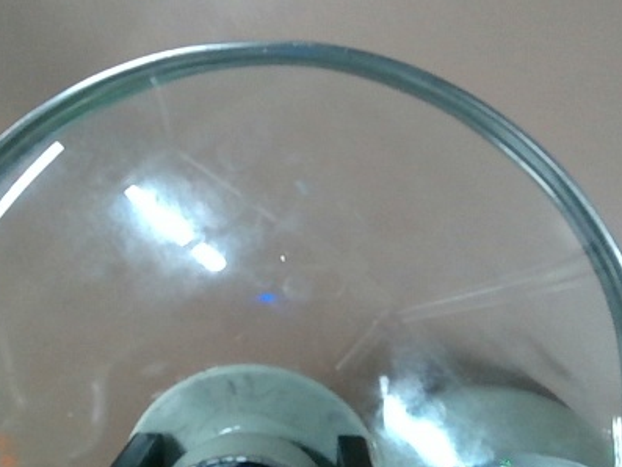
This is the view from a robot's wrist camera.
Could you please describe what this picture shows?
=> The picture shows a close view of a transparent round lid with a metallic rim against a plain brownish surface, with bright reflections on the glass and part of a pale, rounded device with dark parts at the bottom edge.
the depth at pixel <547, 38> (inches)?
=> 19.0 in
Tell me if pixel <0, 273> is nearer to the camera than 3 in. Return a boolean.
=> False
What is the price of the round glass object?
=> The photo cannot show that.
how far is pixel <547, 38> from the lid @ <251, 253> in real life
I need it in inches.
=> 14.4 in
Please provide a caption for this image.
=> A clear, round, metal-rimmed glass lid reflects bright lights on a brownish surface.
